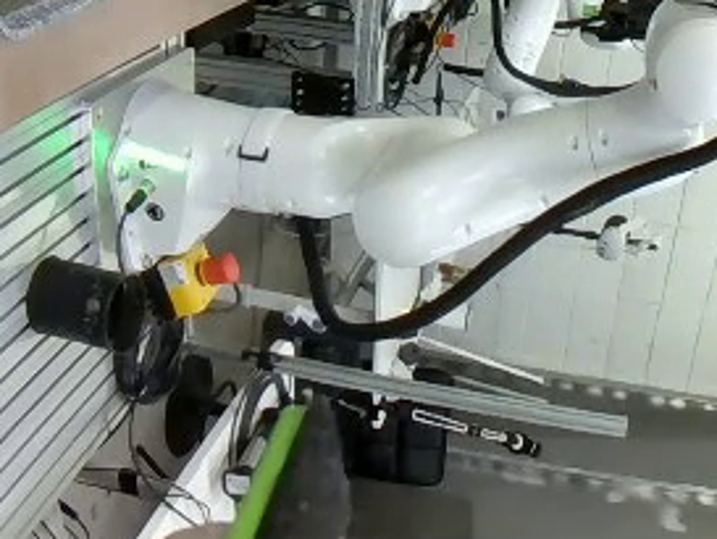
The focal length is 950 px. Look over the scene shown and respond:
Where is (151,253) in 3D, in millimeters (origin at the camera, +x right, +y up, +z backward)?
(-246, 15, -1111)

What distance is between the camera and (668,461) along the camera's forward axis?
378.5 centimetres

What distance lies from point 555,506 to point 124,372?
2.773 m

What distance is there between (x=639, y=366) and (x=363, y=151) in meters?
3.457

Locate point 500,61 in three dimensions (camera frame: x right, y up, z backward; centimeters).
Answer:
(29.3, 43.5, -195.4)

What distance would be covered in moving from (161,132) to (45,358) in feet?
0.898

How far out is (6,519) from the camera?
3.105 ft

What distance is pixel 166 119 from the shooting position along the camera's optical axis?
1.033 metres

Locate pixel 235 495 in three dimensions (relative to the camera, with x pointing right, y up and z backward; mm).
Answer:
(-169, -298, -1239)

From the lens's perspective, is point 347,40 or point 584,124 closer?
point 584,124

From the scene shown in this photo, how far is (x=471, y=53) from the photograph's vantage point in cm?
265.9

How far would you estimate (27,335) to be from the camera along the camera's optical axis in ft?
3.108

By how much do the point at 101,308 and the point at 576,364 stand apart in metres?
3.537

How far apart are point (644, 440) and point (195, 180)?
10.790 ft

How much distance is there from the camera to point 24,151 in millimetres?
885

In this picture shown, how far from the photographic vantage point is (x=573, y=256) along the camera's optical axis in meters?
4.031

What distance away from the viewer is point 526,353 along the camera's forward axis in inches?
168.28

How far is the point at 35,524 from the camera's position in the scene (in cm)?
102.4

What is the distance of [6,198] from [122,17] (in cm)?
23.6
